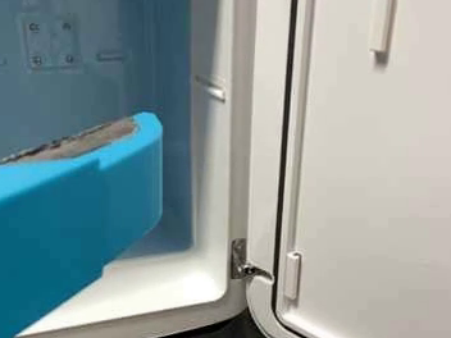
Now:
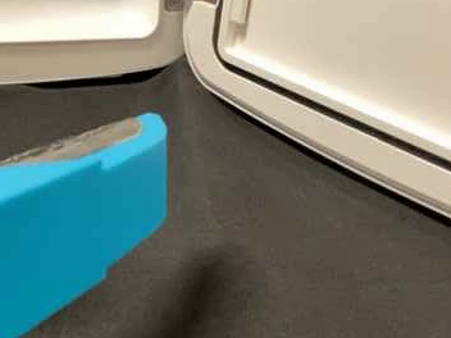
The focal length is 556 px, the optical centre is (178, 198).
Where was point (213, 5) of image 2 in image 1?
[269, 282]
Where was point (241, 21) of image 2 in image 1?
[293, 297]
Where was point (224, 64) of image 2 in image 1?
[282, 325]
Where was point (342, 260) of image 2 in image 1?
out of view
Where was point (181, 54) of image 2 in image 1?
[245, 306]
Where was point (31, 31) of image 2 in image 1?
[129, 302]
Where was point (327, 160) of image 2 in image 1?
out of view
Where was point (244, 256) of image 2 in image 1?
out of view
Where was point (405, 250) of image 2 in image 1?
out of view
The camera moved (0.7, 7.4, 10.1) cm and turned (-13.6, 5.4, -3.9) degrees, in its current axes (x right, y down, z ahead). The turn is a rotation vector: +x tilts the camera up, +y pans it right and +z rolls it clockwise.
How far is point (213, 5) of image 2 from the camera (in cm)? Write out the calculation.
Same point in image 1: (269, 282)
Lens distortion: small
Corrected for the turn = (269, 282) rotated by (13.6, -5.4, 3.9) degrees = (214, 153)
Disparity in y = 153 - 5 = 148 px
Pixels from centre = 153 - 198 = -45 px
Depth = (focal length · move down - pixels from centre · move ahead) / disparity = (556 · 7.4 - (-45) · 10.1) / 148 = (4114.4 - (-454.5)) / 148 = 4568.9 / 148 = 30.9 cm
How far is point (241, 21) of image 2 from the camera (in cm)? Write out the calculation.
Same point in image 1: (293, 297)
Lens distortion: small
Corrected for the turn = (293, 297) rotated by (13.6, -5.4, 3.9) degrees = (235, 169)
Disparity in y = 169 - 21 = 148 px
Pixels from centre = 169 - 198 = -29 px
Depth = (focal length · move down - pixels from centre · move ahead) / disparity = (556 · 7.4 - (-29) · 10.1) / 148 = (4114.4 - (-292.9)) / 148 = 4407.3 / 148 = 29.8 cm
